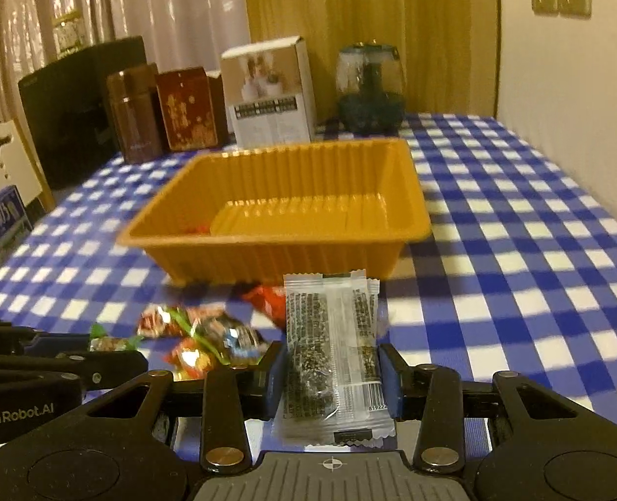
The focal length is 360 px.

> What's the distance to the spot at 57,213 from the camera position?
537mm
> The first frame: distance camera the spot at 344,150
422mm
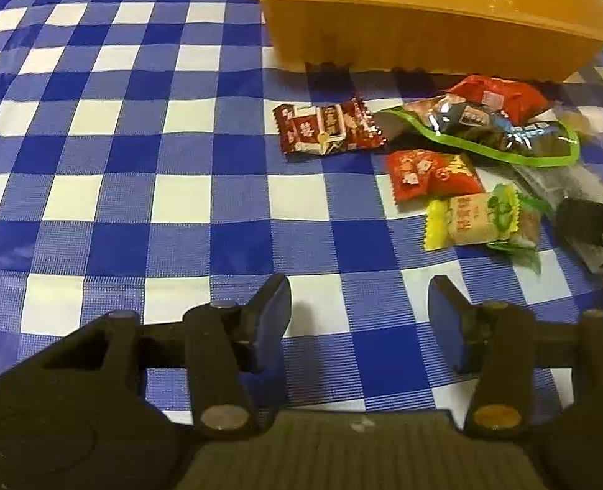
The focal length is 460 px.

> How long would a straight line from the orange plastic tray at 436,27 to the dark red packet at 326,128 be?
89mm
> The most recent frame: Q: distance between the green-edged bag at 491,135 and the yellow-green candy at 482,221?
53mm
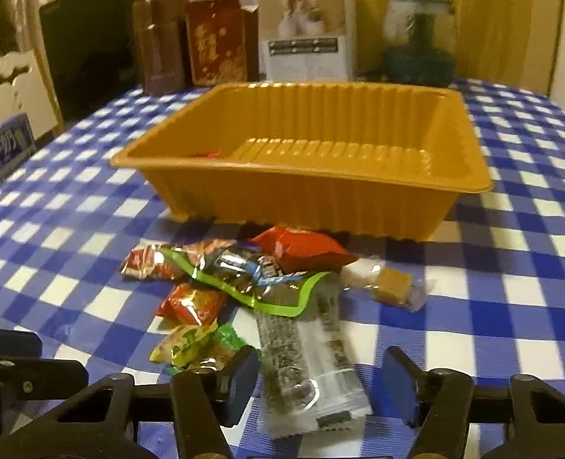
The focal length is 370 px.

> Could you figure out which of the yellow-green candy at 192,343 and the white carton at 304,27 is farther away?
the white carton
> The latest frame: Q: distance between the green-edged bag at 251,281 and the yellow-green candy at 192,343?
48mm
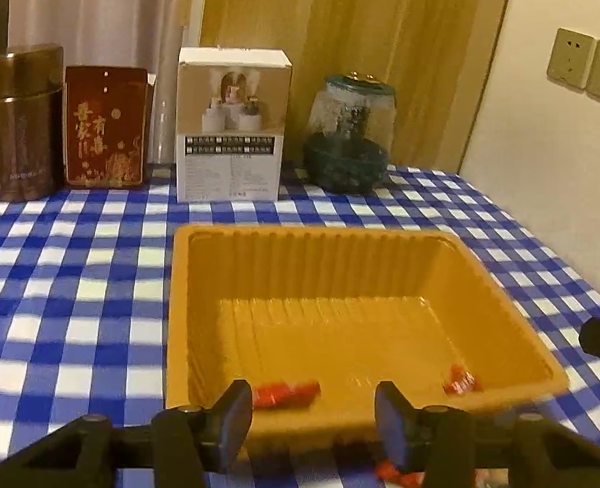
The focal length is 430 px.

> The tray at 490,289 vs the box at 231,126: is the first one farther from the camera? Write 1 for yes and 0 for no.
0
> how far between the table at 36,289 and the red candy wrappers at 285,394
261mm
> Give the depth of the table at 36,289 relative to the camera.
350mm
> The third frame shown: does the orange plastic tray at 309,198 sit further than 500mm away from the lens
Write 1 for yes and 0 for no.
0
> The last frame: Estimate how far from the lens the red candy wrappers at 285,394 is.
255mm
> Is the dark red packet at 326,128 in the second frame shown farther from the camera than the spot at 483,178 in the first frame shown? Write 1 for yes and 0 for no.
0
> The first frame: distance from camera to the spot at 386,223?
386mm
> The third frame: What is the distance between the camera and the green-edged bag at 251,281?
203mm
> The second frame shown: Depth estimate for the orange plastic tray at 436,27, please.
234mm
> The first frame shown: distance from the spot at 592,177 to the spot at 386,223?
313mm
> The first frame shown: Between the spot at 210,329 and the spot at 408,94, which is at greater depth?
the spot at 408,94
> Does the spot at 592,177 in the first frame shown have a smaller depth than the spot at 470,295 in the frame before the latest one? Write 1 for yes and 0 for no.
0
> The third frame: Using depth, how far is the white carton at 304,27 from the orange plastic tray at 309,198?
392mm
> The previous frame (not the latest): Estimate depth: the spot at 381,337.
191mm
